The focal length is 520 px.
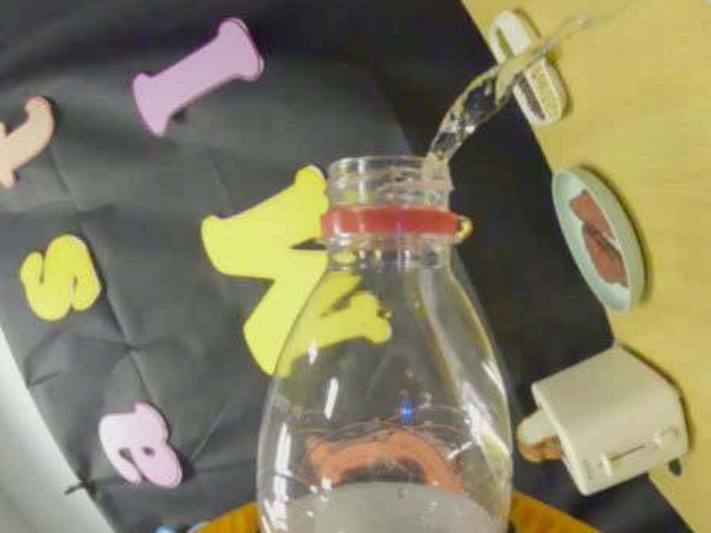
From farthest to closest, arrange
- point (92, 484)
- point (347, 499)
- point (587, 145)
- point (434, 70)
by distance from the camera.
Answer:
point (92, 484) → point (434, 70) → point (587, 145) → point (347, 499)

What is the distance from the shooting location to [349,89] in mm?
817

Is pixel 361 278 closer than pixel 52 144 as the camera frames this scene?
Yes

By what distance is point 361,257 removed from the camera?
0.10 m

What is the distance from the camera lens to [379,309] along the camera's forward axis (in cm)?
10.0

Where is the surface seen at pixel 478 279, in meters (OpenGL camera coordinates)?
(0.191, -0.023, -0.787)

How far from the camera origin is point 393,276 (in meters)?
0.10

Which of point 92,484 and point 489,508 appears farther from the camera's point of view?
point 92,484

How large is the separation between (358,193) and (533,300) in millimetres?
724

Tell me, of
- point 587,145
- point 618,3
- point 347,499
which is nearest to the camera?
point 347,499

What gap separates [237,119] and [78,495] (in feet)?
3.94

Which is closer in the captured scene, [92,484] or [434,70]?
[434,70]

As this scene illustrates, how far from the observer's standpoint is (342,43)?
2.663ft

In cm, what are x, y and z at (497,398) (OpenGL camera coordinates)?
(3.0, -3.2, -10.4)

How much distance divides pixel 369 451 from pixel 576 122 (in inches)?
22.49

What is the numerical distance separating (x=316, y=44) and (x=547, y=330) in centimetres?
67.2

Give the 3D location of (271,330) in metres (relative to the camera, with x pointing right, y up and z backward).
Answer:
(-0.150, -0.130, -0.910)

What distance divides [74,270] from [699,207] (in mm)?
1109

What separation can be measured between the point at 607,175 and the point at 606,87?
14.0cm

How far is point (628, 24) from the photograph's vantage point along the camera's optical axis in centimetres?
31.1

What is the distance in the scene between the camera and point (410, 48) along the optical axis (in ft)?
2.58

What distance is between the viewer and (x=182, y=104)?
892 mm

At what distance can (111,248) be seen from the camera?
0.98 metres
